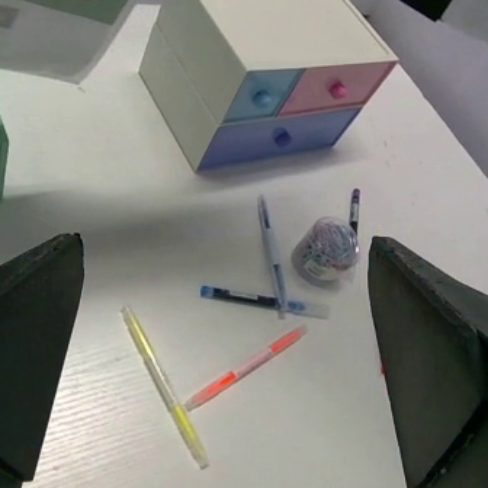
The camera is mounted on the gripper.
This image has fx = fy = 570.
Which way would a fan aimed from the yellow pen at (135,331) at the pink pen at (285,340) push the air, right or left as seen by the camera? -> right
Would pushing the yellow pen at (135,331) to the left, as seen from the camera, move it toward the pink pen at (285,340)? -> no
